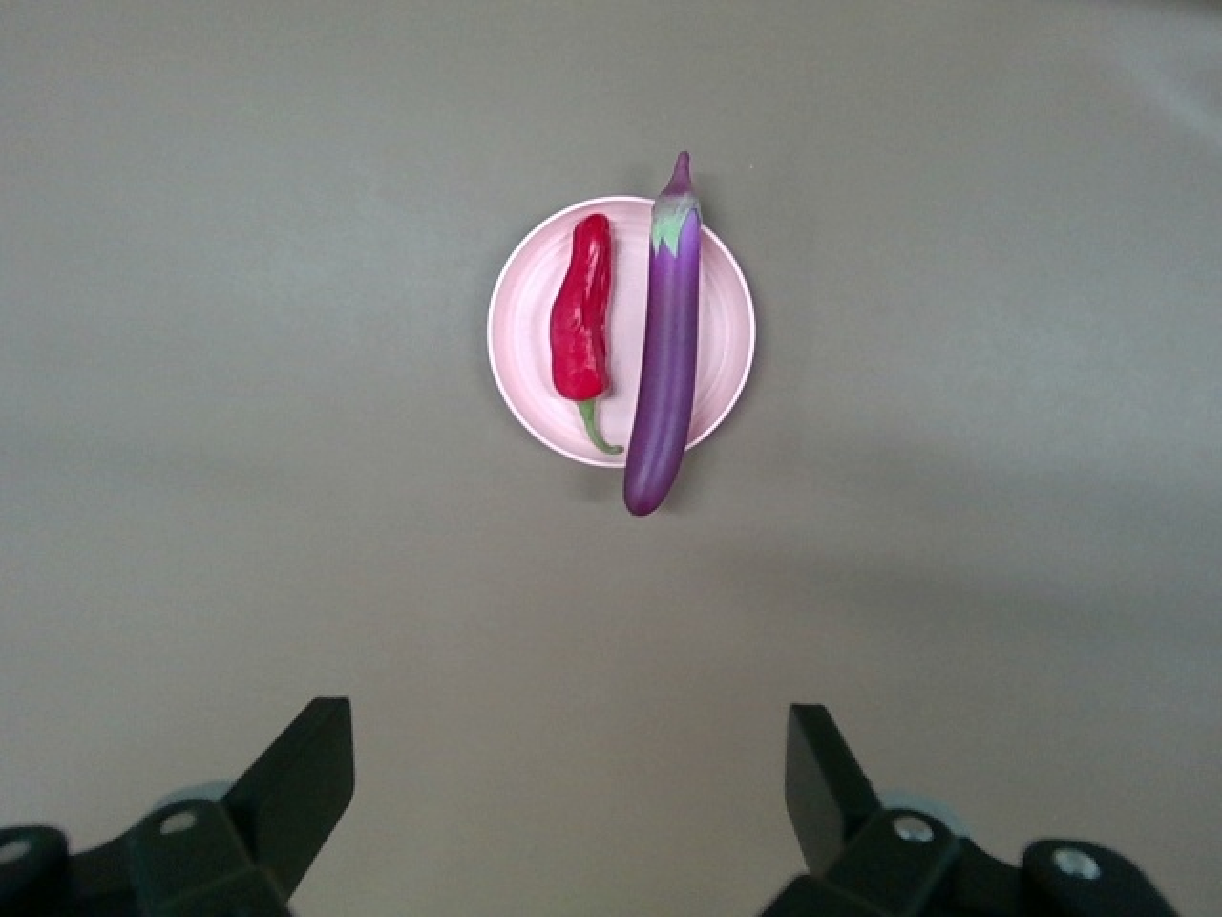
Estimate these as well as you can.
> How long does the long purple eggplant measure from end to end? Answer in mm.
249 millimetres
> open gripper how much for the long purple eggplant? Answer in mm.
36 millimetres
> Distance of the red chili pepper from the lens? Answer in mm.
532 millimetres
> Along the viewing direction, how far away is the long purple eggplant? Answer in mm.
507 millimetres
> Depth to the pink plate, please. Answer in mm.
566 millimetres
